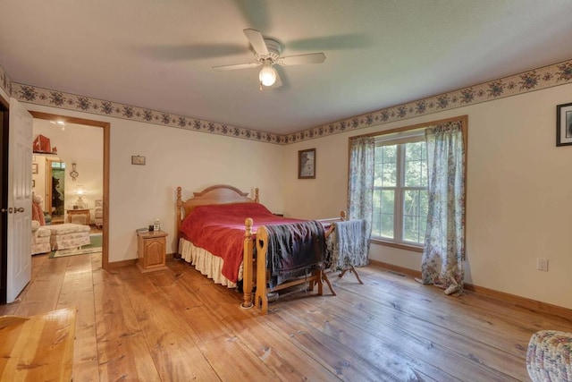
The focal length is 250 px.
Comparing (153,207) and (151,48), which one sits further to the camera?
(153,207)

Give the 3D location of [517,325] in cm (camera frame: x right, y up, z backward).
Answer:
(209, -121, -229)

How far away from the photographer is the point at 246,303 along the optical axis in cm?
259

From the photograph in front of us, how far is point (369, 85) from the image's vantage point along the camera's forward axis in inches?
118

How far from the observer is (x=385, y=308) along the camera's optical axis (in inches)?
103

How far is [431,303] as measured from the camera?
273cm

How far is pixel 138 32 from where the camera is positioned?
203cm

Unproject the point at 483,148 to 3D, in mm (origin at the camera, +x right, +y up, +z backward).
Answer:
(2297, 500, -2951)

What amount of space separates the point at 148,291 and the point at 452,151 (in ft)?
13.2

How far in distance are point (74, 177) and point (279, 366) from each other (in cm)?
881

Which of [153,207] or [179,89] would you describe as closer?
[179,89]

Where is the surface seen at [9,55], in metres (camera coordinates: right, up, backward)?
(-2.64, 1.29, -2.42)

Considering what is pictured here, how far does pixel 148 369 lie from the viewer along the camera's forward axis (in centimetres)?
167

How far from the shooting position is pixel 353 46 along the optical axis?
218 cm

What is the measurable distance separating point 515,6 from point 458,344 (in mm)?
2474

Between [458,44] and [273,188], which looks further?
[273,188]

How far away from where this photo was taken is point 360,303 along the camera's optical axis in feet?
8.87

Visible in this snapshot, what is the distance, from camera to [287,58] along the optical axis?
2037 mm

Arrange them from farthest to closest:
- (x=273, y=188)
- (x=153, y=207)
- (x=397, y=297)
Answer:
1. (x=273, y=188)
2. (x=153, y=207)
3. (x=397, y=297)

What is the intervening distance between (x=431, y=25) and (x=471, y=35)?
15.5 inches

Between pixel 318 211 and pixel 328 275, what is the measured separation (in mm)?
1549

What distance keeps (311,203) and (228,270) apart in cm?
264

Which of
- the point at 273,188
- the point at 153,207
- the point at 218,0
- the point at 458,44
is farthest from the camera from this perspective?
the point at 273,188
